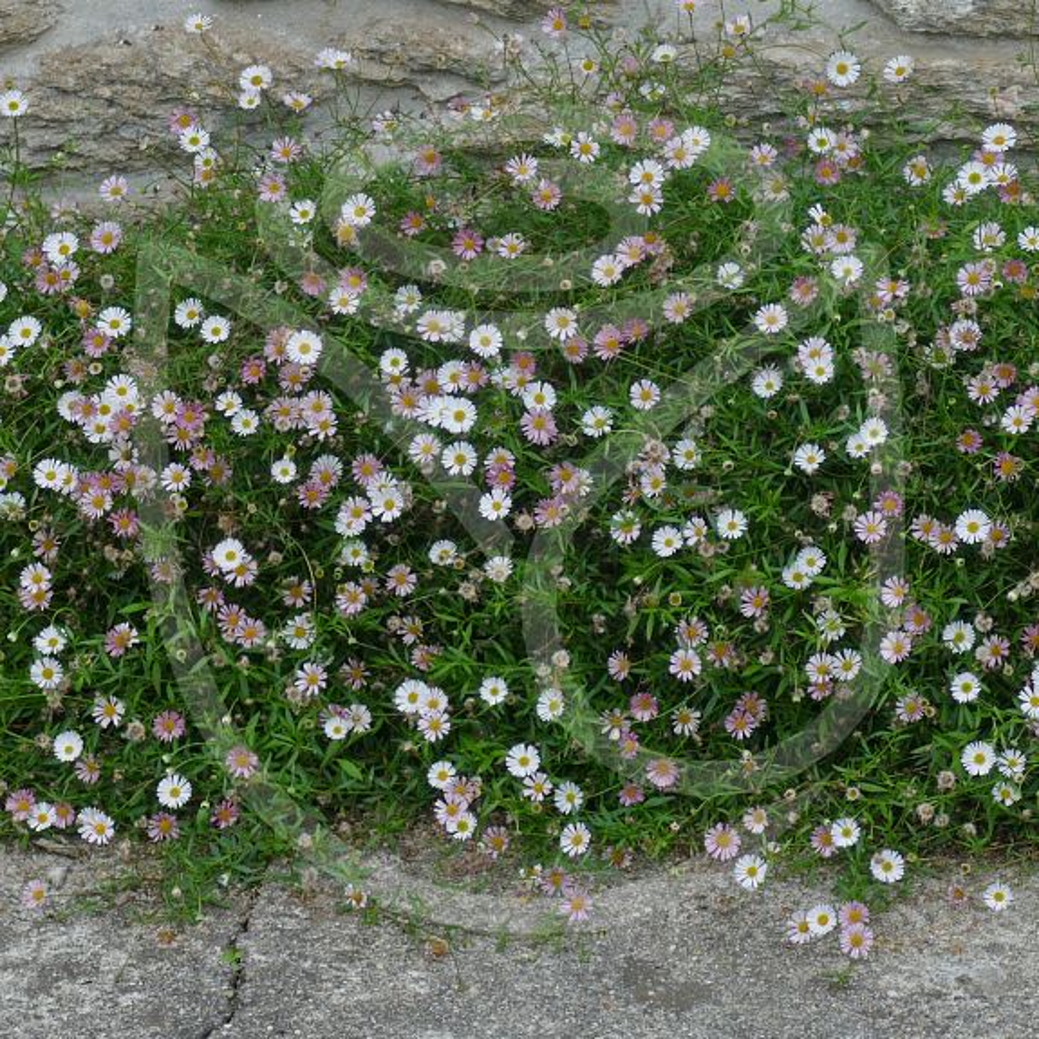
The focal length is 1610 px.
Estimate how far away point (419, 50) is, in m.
3.674
